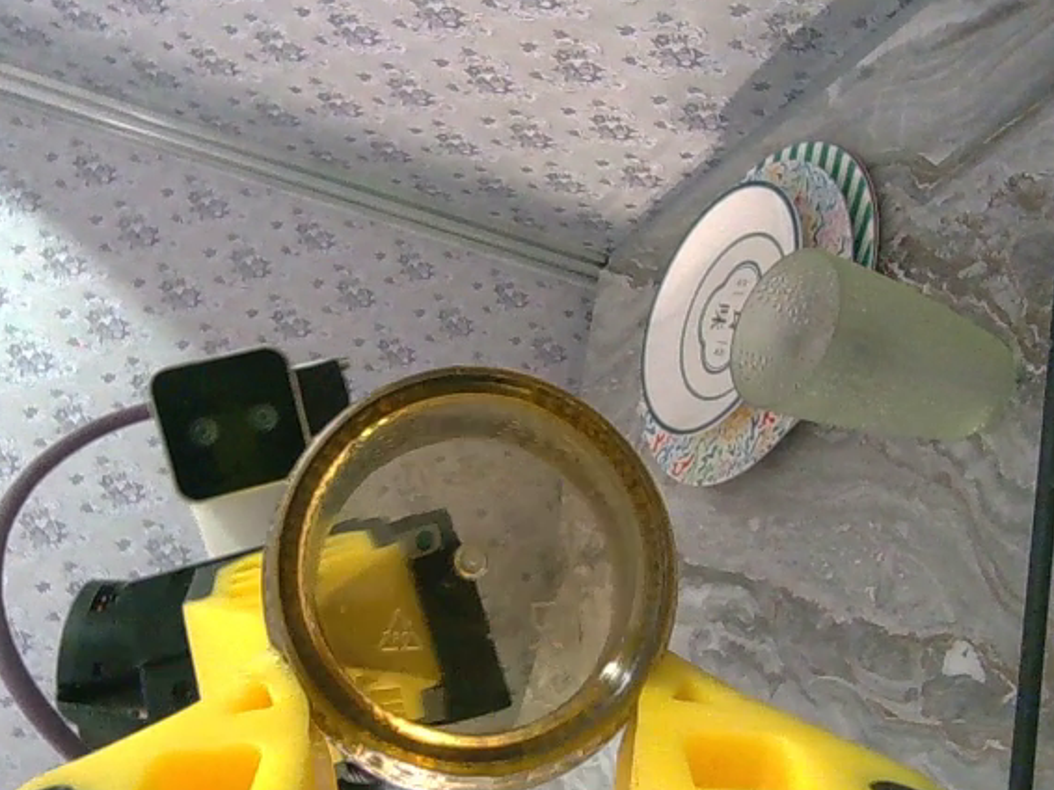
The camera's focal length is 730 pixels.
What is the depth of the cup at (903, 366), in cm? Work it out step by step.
True span ≈ 13.0 cm
Edge pixels: (741, 313), (1006, 401)
Span in the image = √((1006 - 741)² + (401 - 313)²) = 279 px
Distance = focal length × true span / span in the image = 730 × 13.0 / 279 = 34.0 cm
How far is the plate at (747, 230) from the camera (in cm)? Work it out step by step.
True span ≈ 20.0 cm
Edge pixels: (667, 431), (760, 184)
Span in the image = √((760 - 667)² + (431 - 184)²) = 264 px
Distance = focal length × true span / span in the image = 730 × 20.0 / 264 = 55.3 cm
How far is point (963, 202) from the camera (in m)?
0.404
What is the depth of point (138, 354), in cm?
81.8
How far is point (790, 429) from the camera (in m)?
0.474
